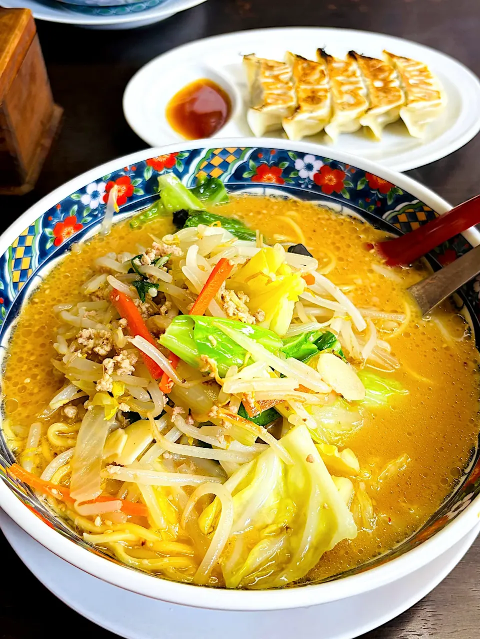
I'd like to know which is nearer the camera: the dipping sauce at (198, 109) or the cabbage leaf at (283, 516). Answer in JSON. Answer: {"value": "cabbage leaf"}
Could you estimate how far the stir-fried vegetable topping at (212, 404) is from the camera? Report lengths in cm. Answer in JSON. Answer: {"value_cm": 30.7}
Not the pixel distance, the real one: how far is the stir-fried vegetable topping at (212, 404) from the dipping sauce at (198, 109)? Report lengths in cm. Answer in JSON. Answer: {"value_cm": 27.5}
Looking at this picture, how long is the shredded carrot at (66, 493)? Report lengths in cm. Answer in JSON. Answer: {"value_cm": 5.3}
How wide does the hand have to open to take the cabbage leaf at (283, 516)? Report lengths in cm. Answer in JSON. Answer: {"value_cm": 5.7}
